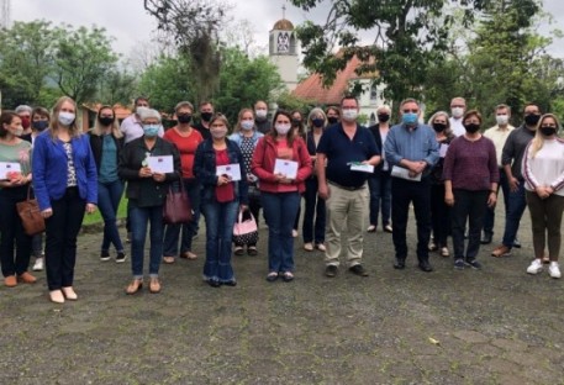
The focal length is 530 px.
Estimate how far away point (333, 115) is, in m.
8.375
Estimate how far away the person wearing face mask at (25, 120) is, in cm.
698.0
